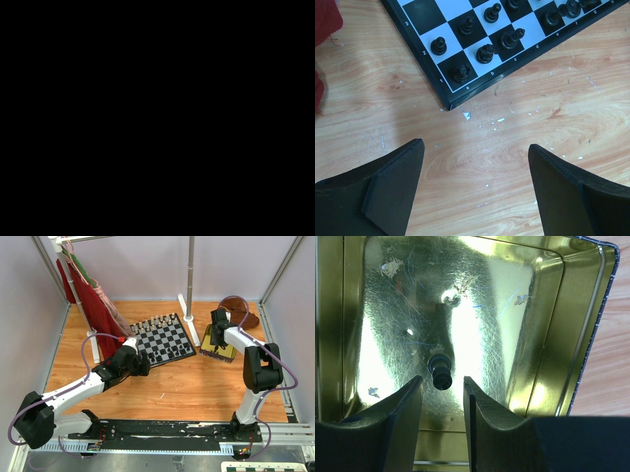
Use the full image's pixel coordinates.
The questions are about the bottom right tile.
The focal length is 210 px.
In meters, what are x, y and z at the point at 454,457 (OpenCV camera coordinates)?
(-0.015, 0.084, 0.171)

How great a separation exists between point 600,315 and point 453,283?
104mm

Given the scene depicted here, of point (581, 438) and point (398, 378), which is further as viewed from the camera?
point (398, 378)

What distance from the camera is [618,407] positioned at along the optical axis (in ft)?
0.794

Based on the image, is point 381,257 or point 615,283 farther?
point 615,283

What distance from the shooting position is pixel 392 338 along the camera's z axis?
6.63 inches

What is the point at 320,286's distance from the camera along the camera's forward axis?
0.106 metres

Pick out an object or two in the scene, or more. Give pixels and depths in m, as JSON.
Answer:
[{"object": "open gold tin", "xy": [583, 334], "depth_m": 0.151}]

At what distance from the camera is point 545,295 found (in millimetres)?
184

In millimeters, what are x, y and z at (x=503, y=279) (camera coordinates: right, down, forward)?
(25, -61, 175)

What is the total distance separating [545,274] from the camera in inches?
7.06

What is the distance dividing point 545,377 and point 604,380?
8.1cm

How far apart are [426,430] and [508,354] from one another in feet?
0.347

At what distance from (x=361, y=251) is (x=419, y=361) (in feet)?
0.310

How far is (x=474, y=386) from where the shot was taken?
11.9 cm

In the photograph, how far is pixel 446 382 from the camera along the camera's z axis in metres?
0.149

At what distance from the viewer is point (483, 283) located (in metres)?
0.172

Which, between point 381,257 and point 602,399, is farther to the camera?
point 602,399
